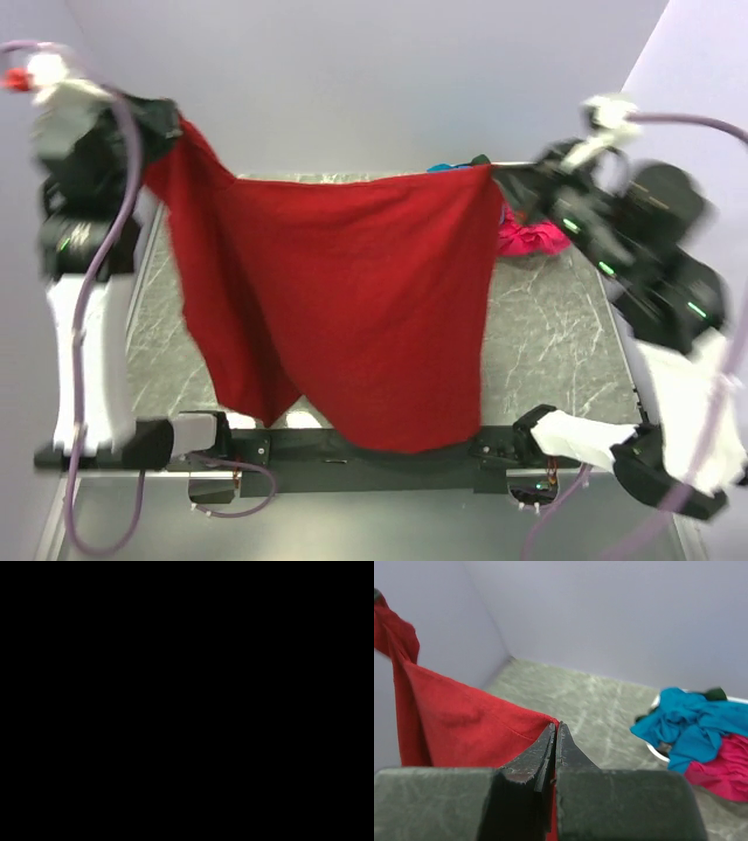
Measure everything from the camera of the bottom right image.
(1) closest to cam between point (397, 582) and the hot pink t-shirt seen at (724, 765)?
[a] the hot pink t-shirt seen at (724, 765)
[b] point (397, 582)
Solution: a
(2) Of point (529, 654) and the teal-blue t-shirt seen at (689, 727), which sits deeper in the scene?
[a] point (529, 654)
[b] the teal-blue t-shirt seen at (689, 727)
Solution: a
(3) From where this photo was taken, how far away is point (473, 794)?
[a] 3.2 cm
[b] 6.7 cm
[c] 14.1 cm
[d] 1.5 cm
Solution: a
